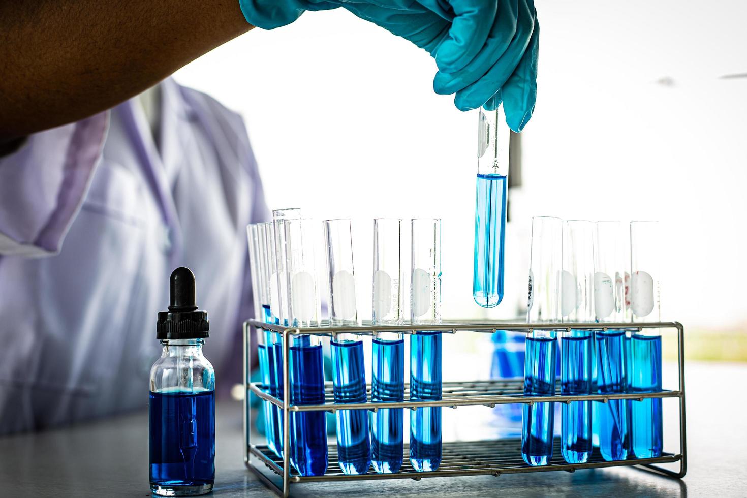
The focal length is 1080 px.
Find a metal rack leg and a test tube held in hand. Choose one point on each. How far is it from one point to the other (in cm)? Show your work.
Metal rack leg: at (682, 416), depth ≈ 64.3 cm
Test tube held in hand: at (490, 207), depth ≈ 59.9 cm
Difference in the image plane ≈ 17.1 cm
Depth difference = 64.3 − 59.9 = 4.4 cm
Straight-line distance = √(difference in the image plane² + depth difference²) = √(17.1² + 4.4²) = 17.7 cm
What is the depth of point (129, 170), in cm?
90.6
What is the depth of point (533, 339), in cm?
62.9
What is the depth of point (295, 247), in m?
0.609
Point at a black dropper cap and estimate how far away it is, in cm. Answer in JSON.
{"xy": [182, 310], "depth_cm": 58.9}
